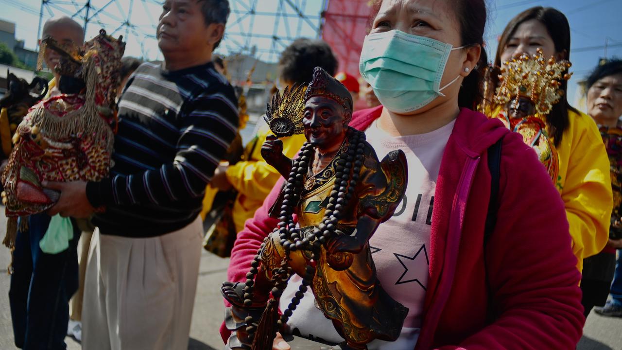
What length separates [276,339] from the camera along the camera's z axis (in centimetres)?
121

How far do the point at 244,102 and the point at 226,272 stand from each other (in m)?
2.28

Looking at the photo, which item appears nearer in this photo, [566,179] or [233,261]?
[233,261]

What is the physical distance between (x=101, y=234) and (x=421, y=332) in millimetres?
1857

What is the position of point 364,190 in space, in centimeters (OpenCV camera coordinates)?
(13, 4, 102)

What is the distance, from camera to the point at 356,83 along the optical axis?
3.85m

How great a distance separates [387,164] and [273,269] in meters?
0.39

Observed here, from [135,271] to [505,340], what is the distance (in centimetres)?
188

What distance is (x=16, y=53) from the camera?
124 inches

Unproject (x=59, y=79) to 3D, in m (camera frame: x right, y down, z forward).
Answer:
(-1.30, -0.49, 2.25)

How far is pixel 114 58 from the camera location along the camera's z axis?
2.27m

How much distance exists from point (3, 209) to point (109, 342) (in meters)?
5.15

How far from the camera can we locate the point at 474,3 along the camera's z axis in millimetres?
1341

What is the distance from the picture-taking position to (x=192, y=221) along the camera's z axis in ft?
8.39

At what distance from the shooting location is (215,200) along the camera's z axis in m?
3.48

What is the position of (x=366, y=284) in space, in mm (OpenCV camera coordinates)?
(132, 259, 1030)

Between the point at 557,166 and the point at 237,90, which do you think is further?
the point at 237,90

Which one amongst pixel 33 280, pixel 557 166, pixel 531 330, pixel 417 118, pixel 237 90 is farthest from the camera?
pixel 237 90

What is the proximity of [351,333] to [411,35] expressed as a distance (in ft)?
2.89

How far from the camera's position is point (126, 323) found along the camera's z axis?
2244mm

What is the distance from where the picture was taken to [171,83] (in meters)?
2.28

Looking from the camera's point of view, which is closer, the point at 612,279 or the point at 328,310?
the point at 328,310

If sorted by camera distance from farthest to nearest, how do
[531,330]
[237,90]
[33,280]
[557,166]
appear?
[237,90] → [33,280] → [557,166] → [531,330]
